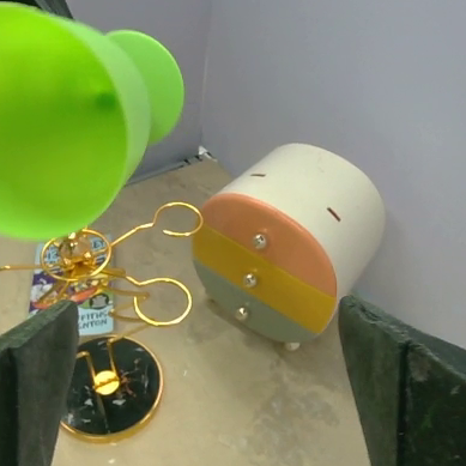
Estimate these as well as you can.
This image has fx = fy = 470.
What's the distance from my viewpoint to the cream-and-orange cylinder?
57.5 cm
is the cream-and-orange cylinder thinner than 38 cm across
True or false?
true
